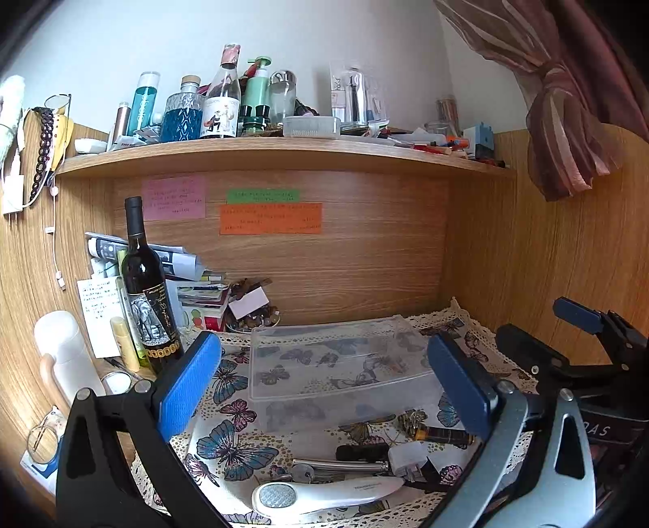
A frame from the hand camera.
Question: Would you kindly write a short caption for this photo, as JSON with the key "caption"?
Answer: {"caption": "A robot gripper reaches toward a cluttered corner shelf with bottles, paper notes and a butterfly-patterned cloth"}

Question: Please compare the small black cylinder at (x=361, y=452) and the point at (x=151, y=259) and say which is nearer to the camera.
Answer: When the small black cylinder at (x=361, y=452) and the point at (x=151, y=259) are compared by distance to the camera, the closer is the small black cylinder at (x=361, y=452).

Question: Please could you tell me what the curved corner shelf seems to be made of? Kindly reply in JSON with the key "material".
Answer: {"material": "wood or wood-effect board"}

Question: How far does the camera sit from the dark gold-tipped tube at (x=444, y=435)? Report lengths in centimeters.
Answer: The z-distance from the camera to the dark gold-tipped tube at (x=444, y=435) is 23.2 centimetres.

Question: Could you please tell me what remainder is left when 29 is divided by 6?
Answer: The remainder is 5.

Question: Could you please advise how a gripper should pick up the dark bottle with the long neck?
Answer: Grip its body gently, keeping it upright.

